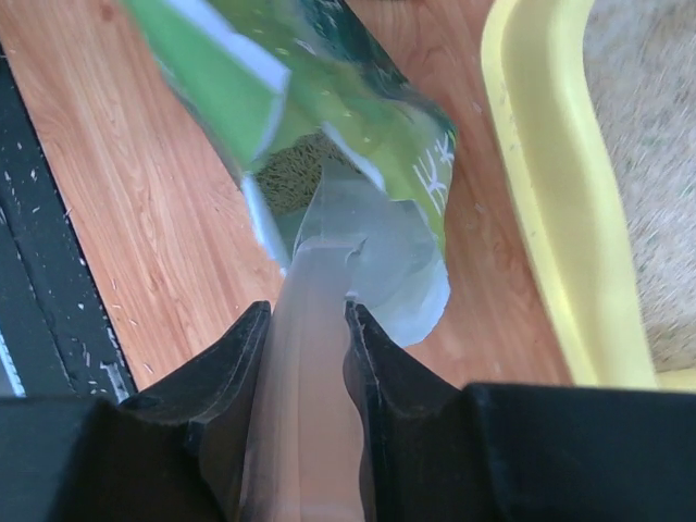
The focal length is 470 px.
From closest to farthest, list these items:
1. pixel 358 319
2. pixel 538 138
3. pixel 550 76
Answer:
1. pixel 358 319
2. pixel 550 76
3. pixel 538 138

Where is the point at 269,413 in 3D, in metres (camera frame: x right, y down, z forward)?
(-0.019, 0.036, 0.108)

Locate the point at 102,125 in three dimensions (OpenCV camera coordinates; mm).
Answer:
(-233, -129, 422)

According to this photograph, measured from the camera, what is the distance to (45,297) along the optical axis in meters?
0.438

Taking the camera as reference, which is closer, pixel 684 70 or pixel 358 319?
pixel 358 319

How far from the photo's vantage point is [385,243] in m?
0.188

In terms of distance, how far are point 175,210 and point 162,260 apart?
0.161ft

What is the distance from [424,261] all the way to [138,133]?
341 mm

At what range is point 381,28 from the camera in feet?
1.286

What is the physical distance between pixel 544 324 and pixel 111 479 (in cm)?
40.4

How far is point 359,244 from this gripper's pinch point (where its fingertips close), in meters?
0.045

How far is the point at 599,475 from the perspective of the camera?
3.2cm

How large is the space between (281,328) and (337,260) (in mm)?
40

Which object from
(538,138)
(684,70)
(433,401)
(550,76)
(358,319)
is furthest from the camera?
(684,70)

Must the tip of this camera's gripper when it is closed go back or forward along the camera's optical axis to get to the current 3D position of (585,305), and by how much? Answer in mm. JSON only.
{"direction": "forward", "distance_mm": 142}

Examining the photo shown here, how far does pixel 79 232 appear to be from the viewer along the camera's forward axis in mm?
432

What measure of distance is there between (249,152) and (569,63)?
0.631 ft

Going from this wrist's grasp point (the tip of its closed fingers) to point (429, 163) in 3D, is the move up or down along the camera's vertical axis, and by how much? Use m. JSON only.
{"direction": "up", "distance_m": 0.062}

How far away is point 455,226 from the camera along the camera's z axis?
1.309ft

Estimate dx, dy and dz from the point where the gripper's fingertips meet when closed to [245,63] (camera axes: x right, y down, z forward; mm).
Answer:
(-9, -72, -22)

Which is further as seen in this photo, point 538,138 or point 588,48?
point 588,48

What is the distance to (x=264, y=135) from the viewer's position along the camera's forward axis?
0.131 metres

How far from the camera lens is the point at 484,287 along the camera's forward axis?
15.77 inches

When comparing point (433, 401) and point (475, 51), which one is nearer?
point (433, 401)

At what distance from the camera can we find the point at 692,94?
1.203ft

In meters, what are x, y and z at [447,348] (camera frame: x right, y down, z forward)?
(0.084, 0.074, 0.408)

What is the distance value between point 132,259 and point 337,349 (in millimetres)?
367
